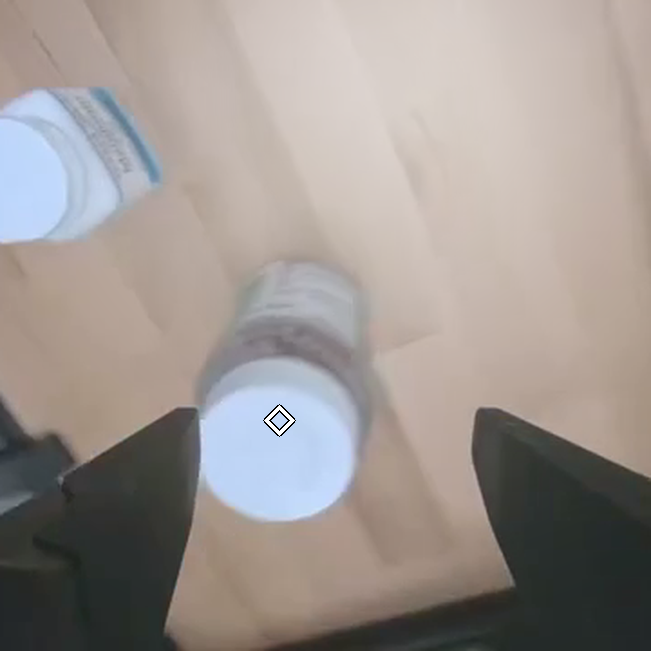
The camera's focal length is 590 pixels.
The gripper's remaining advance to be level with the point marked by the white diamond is 0.058 m.
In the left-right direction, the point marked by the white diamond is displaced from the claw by 0.014 m to the left.
